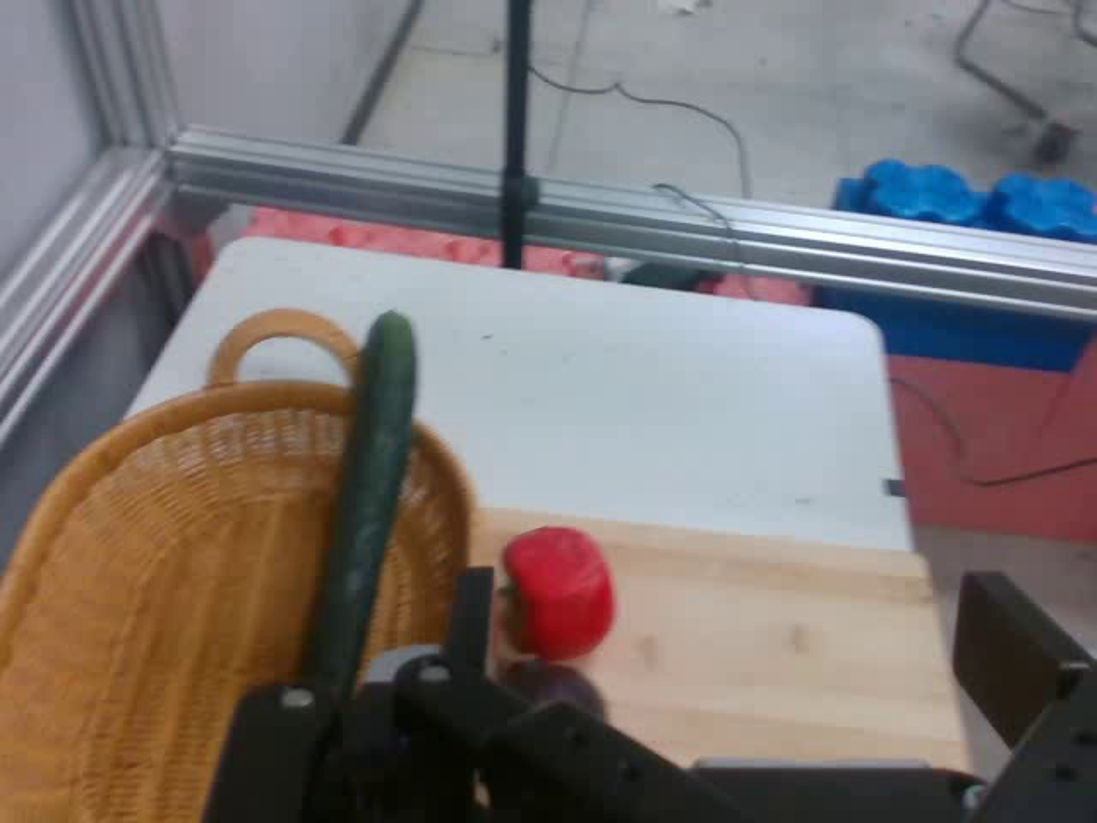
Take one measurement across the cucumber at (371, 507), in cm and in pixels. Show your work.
Actual span ≈ 3.4 cm
Edge pixels: (335, 500), (394, 512)
Apparent span = √((394 − 335)² + (512 − 500)²) = 60 px
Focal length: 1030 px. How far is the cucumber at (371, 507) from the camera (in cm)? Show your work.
Depth = focal length × actual span / apparent span = 1030 × 3.4 / 60 = 58.4 cm
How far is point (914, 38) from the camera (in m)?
3.056
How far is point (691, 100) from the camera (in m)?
2.756
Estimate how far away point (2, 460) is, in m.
0.683
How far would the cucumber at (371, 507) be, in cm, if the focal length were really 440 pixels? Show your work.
Depth = focal length × actual span / apparent span = 440 × 3.4 / 60 = 24.9 cm
